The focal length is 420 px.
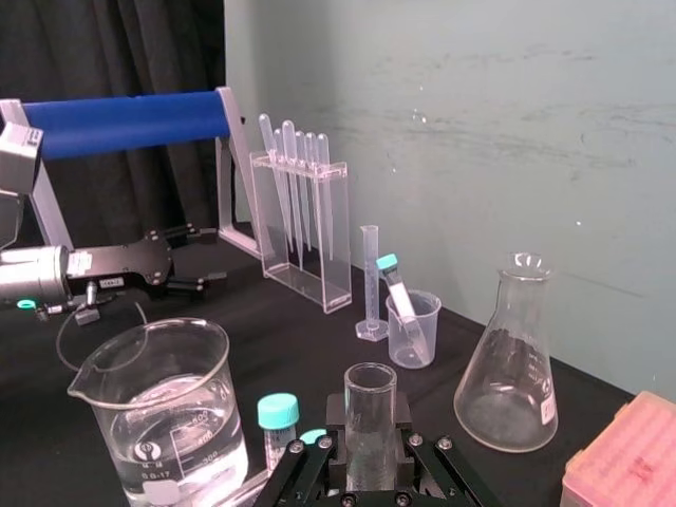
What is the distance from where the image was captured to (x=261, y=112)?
132.7 cm

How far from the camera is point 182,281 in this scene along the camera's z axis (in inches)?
16.90

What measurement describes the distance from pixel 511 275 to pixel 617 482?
0.143 meters

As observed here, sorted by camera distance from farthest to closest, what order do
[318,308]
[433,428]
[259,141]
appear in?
[259,141] → [318,308] → [433,428]

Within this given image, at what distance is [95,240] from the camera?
1110 millimetres

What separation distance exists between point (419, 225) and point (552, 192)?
0.307 meters

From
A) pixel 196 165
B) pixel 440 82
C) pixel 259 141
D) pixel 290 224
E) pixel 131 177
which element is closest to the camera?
pixel 290 224

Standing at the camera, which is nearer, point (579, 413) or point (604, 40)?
point (579, 413)

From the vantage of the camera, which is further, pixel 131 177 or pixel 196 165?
pixel 131 177

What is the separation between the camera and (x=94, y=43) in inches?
37.88

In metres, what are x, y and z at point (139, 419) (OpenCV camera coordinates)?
(-0.122, 0.097, 0.249)

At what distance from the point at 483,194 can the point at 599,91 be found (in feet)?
0.810

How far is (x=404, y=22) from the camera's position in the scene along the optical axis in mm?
801

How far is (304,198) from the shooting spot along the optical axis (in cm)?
56.3

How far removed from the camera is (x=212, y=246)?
79.0 cm

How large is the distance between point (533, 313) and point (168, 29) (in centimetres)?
88.6

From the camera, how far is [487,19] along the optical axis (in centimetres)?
67.0

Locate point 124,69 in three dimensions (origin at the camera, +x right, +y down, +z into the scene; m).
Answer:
(-0.507, -0.446, 0.961)

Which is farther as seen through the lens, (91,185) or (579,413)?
(91,185)

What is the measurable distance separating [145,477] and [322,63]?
990mm

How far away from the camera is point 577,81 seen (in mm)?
593

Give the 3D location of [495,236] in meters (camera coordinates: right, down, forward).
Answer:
(0.288, -0.045, 0.777)

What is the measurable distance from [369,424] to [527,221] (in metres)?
0.664
